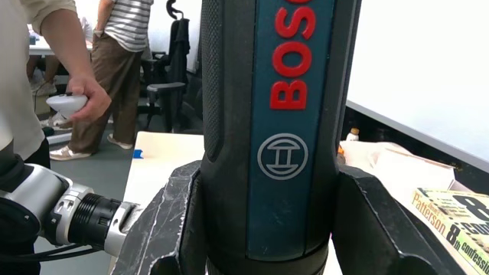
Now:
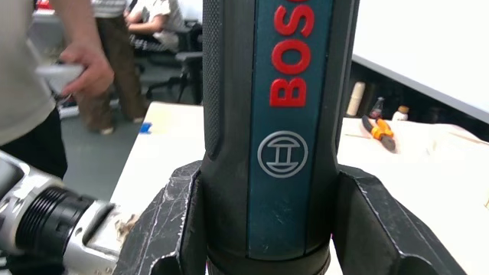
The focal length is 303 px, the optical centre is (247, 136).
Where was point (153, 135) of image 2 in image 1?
[145, 160]
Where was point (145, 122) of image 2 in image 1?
[136, 148]
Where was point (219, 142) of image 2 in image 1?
on the gripper
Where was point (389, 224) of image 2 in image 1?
on the gripper
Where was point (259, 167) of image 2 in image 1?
moved
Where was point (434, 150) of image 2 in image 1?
[377, 163]
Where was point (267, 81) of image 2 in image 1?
moved
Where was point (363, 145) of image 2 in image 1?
hidden
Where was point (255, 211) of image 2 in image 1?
moved
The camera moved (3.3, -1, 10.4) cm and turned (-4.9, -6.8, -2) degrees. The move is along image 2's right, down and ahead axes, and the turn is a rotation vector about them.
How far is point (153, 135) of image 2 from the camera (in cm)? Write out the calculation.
Same point in image 1: (145, 160)
Lens distortion: small
Corrected for the turn = (145, 160) rotated by (4.9, 6.8, 2) degrees = (184, 131)
Shift in x = 184 - 153 = 31 px
Pixels from centre = 184 - 247 = -63 px
Depth = (focal length · move right - pixels from centre · move ahead) / shift = (303 · 3.3 - (-63) · 10.4) / 31 = (999.9 - (-655.2)) / 31 = 1655.1 / 31 = 53.4 cm
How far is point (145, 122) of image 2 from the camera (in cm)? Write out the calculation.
Same point in image 1: (136, 148)
Lens distortion: small
Corrected for the turn = (136, 148) rotated by (4.9, 6.8, 2) degrees = (175, 119)
Shift in x = 175 - 145 = 30 px
Pixels from centre = 175 - 247 = -72 px
Depth = (focal length · move right - pixels from centre · move ahead) / shift = (303 · 3.3 - (-72) · 10.4) / 30 = (999.9 - (-748.8)) / 30 = 1748.7 / 30 = 58.3 cm
